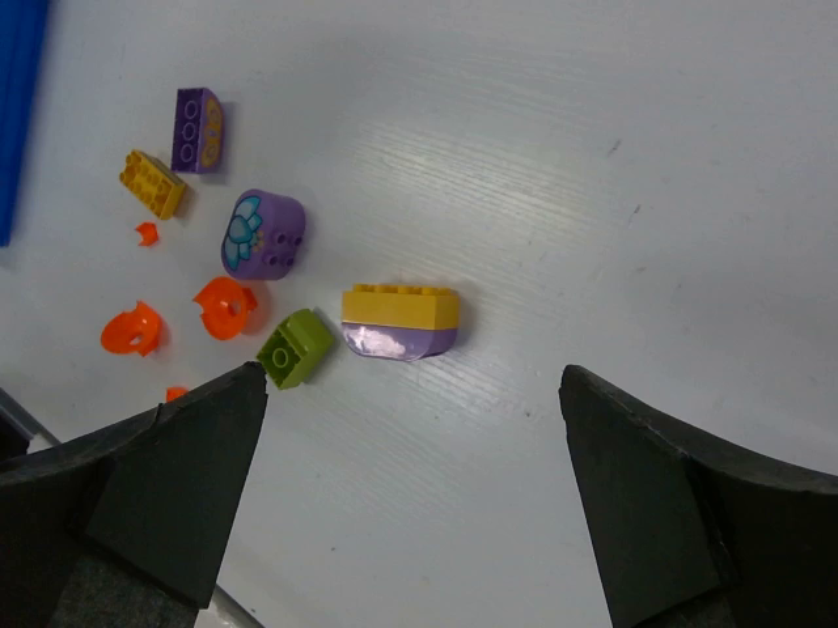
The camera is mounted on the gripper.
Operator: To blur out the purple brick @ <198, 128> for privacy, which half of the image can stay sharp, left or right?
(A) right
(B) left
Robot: A
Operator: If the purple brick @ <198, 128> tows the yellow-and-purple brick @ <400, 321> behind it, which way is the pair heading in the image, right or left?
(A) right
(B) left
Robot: B
